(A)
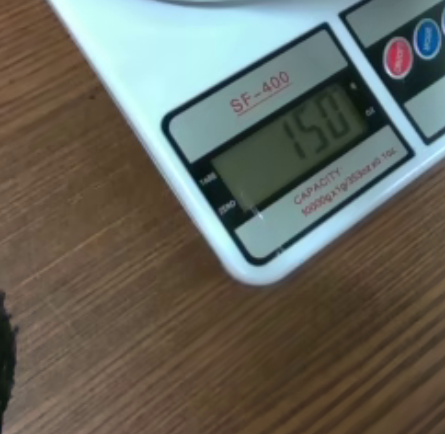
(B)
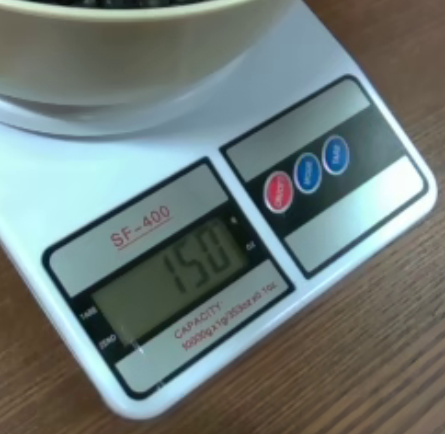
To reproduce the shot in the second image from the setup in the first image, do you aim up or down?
up

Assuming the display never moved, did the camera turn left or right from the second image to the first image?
left

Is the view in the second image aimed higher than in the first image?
yes

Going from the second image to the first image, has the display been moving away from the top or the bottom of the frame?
the bottom

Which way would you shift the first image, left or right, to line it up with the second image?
left

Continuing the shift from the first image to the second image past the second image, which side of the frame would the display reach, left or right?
left

